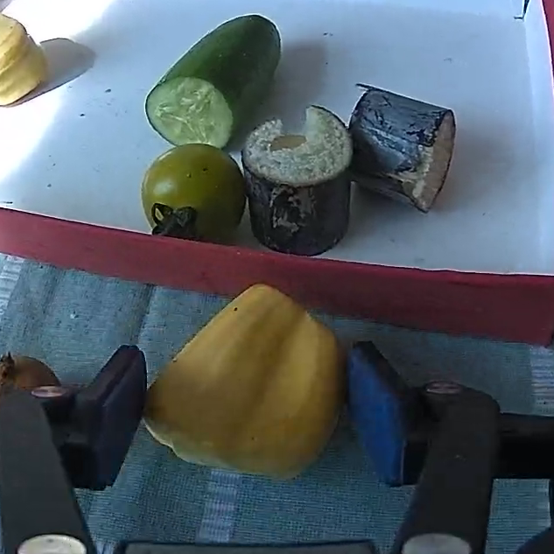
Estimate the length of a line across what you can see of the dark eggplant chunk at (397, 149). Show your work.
Actual span ≈ 3.3 cm
Edges: (384, 194), (413, 99)
Span in the image = √((413 − 384)² + (194 − 99)²) = 99 px
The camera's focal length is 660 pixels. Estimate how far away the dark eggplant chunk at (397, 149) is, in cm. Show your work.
Depth = focal length × actual span ÷ span in the image = 660 × 3.3 ÷ 99 = 22.0 cm
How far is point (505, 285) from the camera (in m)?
0.166
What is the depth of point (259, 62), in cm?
25.2
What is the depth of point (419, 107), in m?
0.208
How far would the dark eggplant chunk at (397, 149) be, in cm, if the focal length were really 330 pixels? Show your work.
Depth = focal length × actual span ÷ span in the image = 330 × 3.3 ÷ 99 = 11.0 cm
